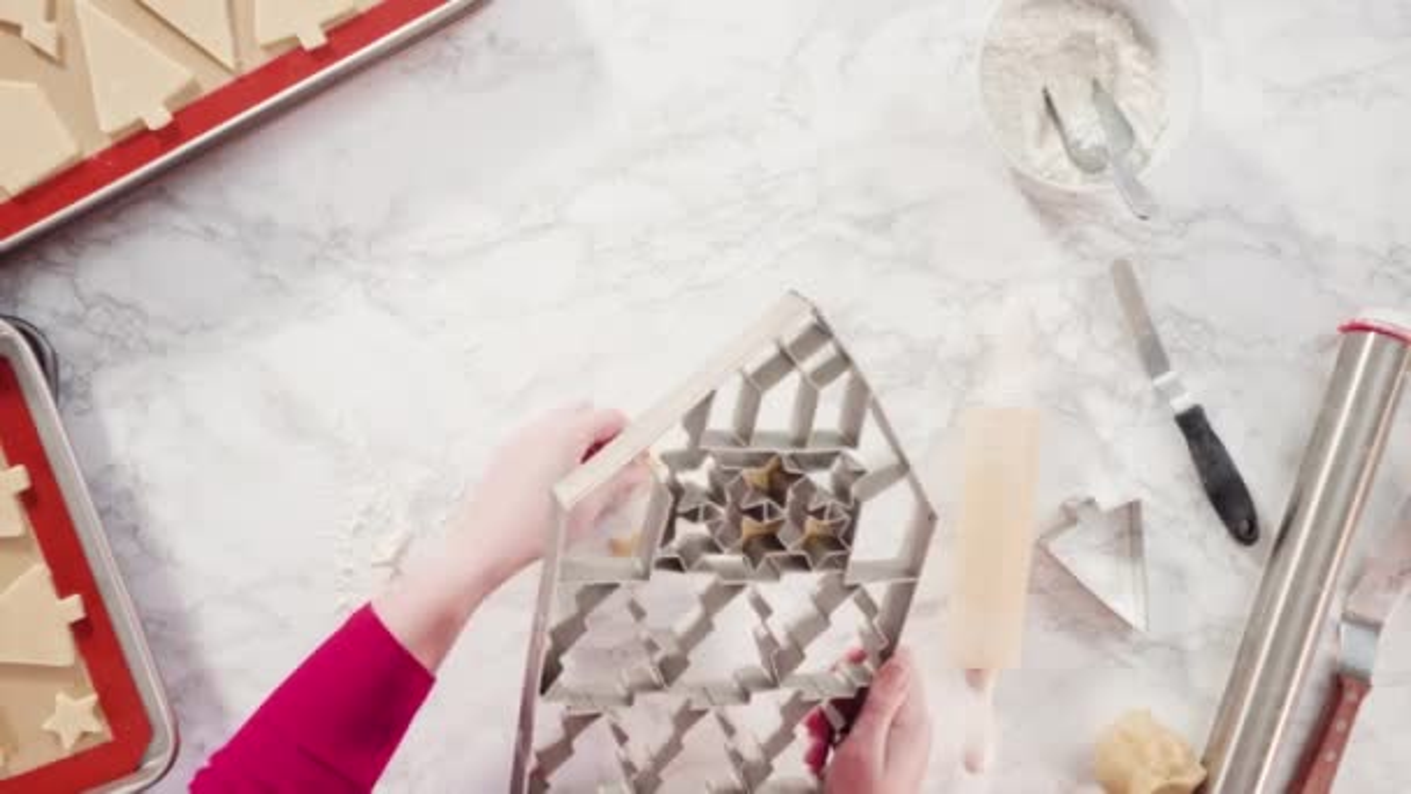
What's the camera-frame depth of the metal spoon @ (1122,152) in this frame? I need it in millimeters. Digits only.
1246

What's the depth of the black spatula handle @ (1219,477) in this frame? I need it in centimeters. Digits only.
130.1

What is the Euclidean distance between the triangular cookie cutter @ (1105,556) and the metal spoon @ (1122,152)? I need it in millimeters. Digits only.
281

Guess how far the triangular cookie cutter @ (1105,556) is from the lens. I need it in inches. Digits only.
51.6

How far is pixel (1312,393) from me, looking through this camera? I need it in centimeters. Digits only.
131.9

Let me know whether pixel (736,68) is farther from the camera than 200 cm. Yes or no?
no

